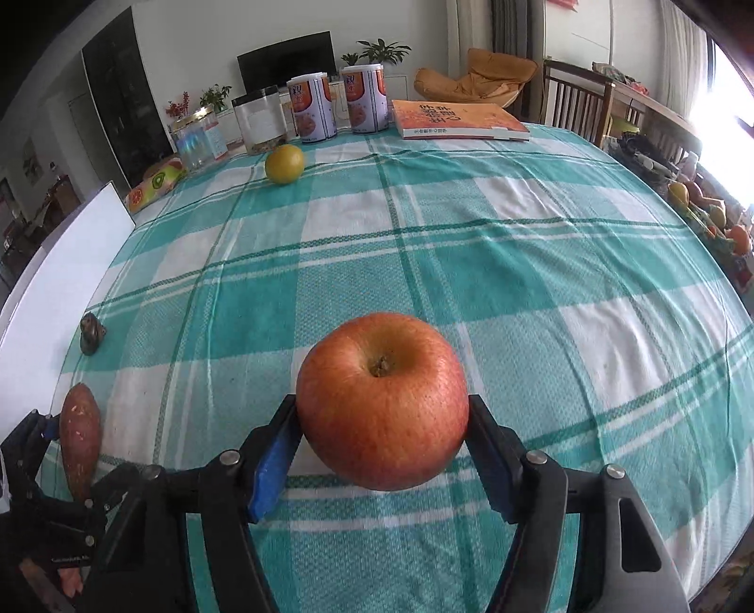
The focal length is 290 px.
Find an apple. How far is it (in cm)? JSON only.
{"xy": [383, 401], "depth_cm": 8.1}
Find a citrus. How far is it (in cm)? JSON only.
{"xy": [283, 162], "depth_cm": 28.0}
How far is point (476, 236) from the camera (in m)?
0.21
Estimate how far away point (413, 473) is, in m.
0.08
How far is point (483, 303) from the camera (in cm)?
17.5
